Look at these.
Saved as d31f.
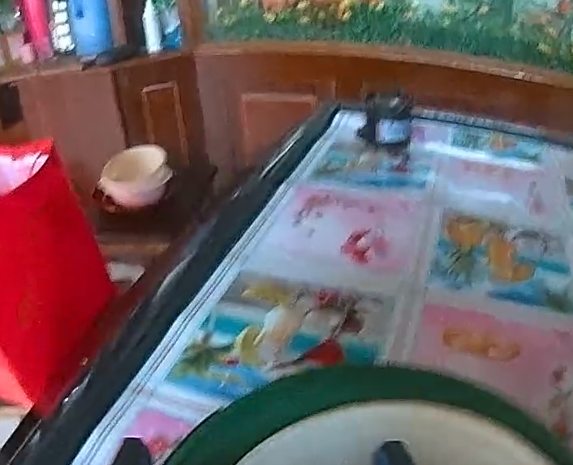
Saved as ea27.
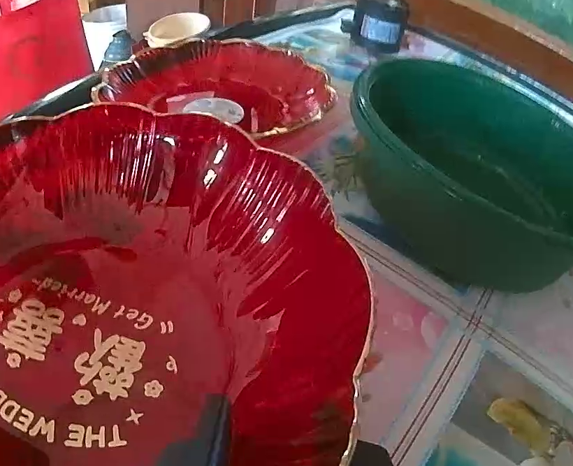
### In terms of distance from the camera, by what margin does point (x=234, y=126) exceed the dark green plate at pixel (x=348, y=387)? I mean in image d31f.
About 132.6cm further away.

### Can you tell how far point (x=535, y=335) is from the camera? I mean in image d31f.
Somewhere near 31.6cm.

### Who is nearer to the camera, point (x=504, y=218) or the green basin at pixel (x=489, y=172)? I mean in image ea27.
point (x=504, y=218)

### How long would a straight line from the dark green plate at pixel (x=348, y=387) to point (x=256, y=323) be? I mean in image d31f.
The distance is about 15.6cm.

